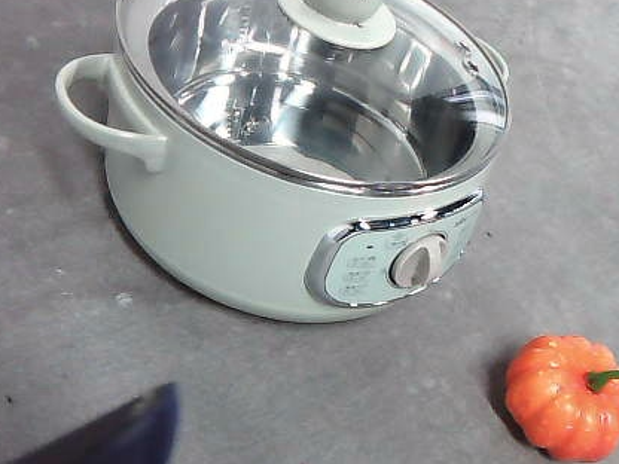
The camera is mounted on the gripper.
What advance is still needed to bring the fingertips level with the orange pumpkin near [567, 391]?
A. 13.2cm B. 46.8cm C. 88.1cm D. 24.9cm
D
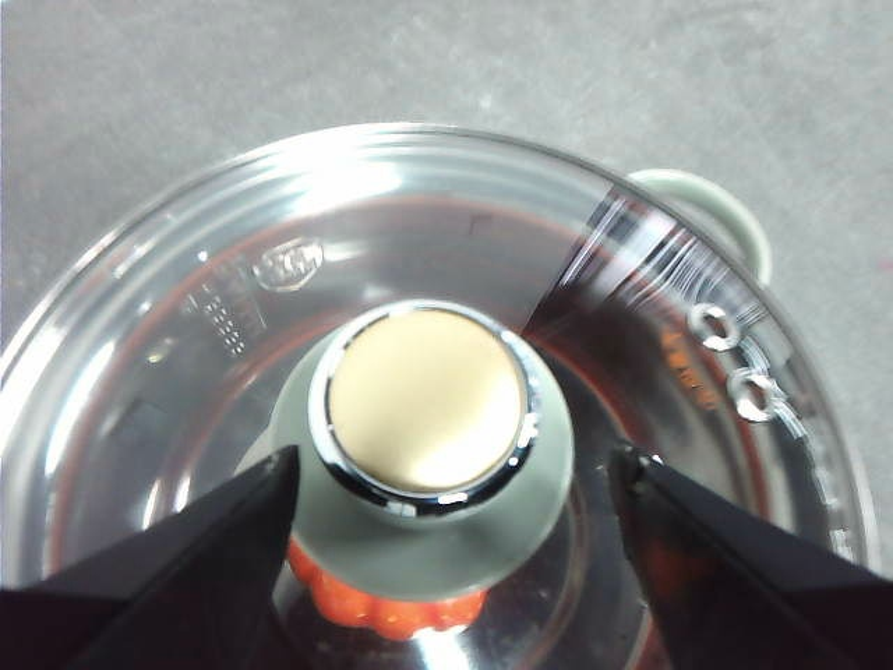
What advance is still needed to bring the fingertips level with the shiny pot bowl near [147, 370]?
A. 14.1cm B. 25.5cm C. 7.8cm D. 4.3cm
C
